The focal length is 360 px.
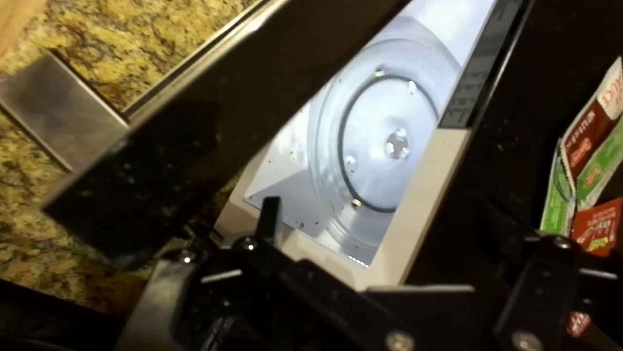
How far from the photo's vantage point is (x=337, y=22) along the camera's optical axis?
0.129 m

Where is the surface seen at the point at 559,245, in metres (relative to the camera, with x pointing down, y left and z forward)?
(0.022, -0.080, 0.116)

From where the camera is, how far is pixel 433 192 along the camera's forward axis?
0.583 feet

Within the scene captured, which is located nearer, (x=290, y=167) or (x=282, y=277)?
(x=282, y=277)

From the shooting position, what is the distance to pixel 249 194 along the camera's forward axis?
0.375 metres

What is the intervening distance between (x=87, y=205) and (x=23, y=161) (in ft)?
0.957

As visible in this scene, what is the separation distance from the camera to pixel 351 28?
5.23 inches

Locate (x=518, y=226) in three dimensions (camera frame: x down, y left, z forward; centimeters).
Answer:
(1.8, -7.4, 12.9)

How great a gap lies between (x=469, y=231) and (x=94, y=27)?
0.360 m

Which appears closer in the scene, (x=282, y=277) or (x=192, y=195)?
(x=282, y=277)

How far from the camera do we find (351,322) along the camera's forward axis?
0.246ft

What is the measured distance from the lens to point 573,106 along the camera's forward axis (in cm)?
22.3

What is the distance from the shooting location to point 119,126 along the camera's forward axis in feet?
0.402

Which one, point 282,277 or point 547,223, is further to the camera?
point 547,223

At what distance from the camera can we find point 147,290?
9.3cm

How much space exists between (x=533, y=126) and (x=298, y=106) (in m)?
0.151

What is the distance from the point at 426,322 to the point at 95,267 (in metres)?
0.370

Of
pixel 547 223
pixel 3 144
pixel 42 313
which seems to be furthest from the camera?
pixel 42 313

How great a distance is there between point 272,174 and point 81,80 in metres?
0.258

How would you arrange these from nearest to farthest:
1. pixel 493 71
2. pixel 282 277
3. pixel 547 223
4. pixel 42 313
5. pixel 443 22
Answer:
pixel 282 277, pixel 493 71, pixel 547 223, pixel 42 313, pixel 443 22

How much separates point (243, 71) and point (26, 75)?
7.7 centimetres

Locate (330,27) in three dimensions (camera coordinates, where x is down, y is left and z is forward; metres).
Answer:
(-0.053, -0.006, 0.128)

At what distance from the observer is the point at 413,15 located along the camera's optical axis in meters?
0.443
